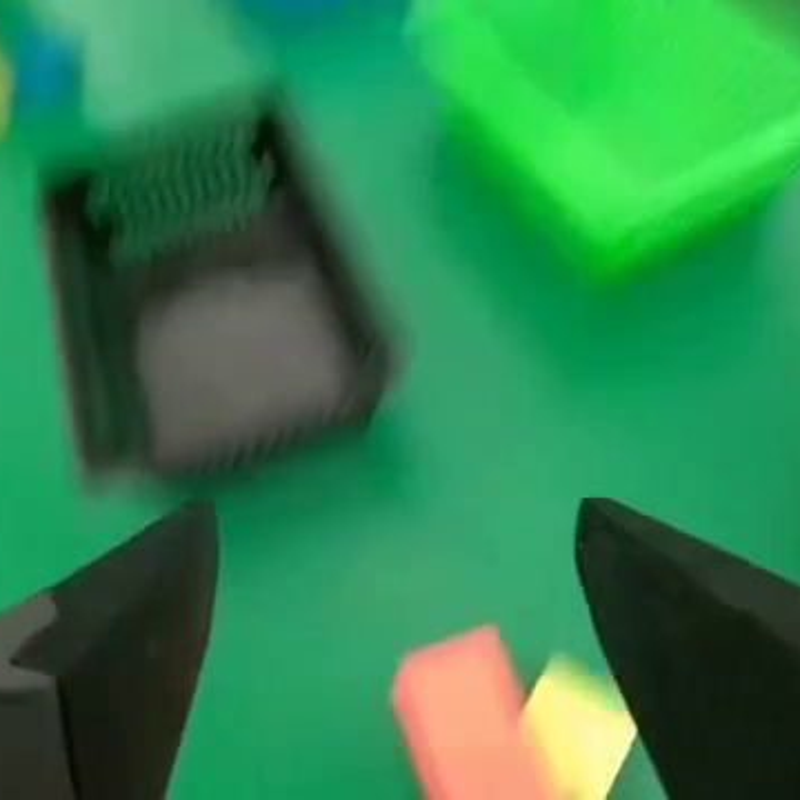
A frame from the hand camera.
In a horizontally flipped copy of this photo, is the yellow-green block seen at (583, 727) to the right or left of the red block seen at (456, 705)?
Answer: left
Which direction, left or right as seen by the camera, moves the red block seen at (456, 705) horizontally farther from the yellow-green block seen at (583, 727)?
Answer: left
